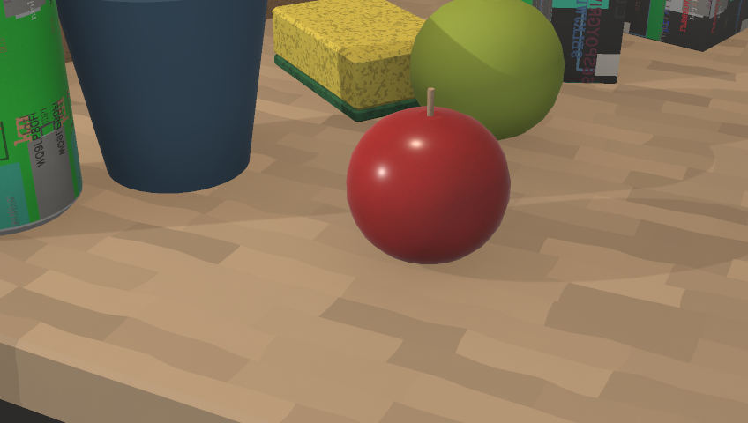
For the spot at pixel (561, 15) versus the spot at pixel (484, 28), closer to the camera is the spot at pixel (484, 28).
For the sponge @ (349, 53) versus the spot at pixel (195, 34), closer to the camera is the spot at pixel (195, 34).
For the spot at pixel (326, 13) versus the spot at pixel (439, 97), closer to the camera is the spot at pixel (439, 97).
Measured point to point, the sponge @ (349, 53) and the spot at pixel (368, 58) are 0.010 m apart.
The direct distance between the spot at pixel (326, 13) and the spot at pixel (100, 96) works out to 0.173 m.
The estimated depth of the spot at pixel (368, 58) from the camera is 0.495 m.
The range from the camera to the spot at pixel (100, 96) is 0.418 m.
